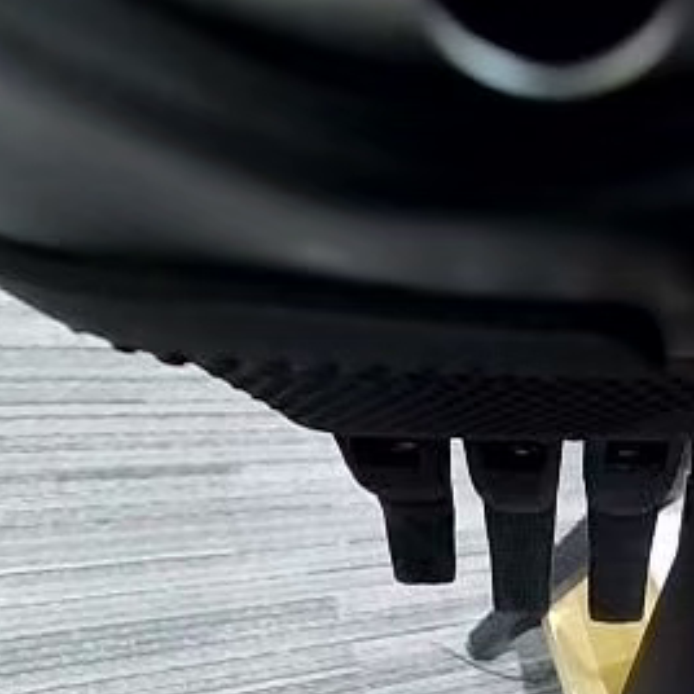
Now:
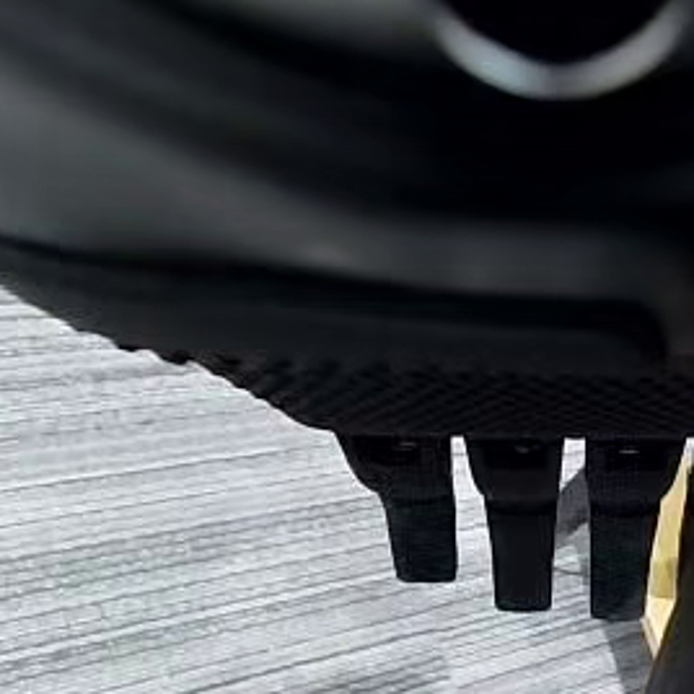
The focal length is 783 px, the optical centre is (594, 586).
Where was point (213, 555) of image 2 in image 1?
[157, 650]
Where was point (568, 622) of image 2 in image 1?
out of view
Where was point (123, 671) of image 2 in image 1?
out of view
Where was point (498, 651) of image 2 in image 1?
out of view
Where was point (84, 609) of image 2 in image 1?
out of view
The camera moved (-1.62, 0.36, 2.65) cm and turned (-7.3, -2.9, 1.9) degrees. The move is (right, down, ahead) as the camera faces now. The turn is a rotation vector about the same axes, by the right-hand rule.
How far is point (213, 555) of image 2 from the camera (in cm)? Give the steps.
Match in image 1: (157, 650)
Lens distortion: small
Without the rotation = (157, 650) rotated by (7.3, 2.9, -1.9) degrees = (210, 563)
Shift in y = 563 − 555 = 8 px, too small to triangulate
Depth ≈ 54.7 cm
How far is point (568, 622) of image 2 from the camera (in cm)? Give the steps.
Match in image 1: out of view, so can't triangulate
Depth ≈ 64.1 cm
